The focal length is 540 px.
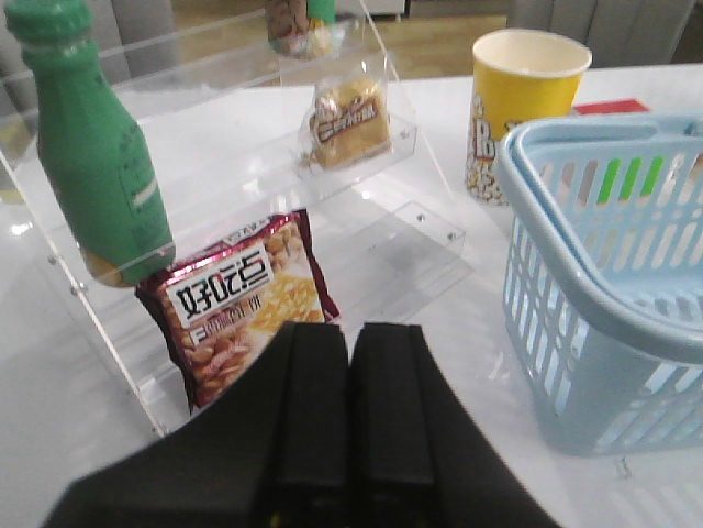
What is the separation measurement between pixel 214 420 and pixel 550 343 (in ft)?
1.190

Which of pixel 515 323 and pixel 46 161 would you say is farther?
pixel 515 323

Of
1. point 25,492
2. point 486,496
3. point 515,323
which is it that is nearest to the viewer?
point 486,496

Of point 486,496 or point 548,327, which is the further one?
point 548,327

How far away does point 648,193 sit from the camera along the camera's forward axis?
0.471 m

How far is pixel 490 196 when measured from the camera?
0.647m

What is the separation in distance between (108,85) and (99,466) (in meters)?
0.278

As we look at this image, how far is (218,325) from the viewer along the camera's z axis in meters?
0.405

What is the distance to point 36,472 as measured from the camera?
0.405 m

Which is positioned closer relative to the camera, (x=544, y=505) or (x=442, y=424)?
(x=442, y=424)

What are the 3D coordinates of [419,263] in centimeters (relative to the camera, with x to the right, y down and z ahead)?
(7.1, 2.6, 57.6)

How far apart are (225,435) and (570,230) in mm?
296

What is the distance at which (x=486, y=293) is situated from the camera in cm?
54.3

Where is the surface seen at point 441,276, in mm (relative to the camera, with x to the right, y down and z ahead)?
(92, 39, 561)

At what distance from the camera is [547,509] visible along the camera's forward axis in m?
0.383

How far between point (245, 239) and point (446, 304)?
22.0 centimetres

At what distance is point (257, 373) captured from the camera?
91 mm

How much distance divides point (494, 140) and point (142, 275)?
1.275 feet

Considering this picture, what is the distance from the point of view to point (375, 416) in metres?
0.082

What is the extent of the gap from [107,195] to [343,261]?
0.276m

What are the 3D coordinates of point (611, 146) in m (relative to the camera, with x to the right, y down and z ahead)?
(0.209, -0.075, 0.438)

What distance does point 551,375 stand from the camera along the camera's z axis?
40.5 centimetres

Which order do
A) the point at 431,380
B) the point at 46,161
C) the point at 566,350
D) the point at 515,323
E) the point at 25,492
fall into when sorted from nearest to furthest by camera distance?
the point at 431,380 → the point at 46,161 → the point at 566,350 → the point at 25,492 → the point at 515,323
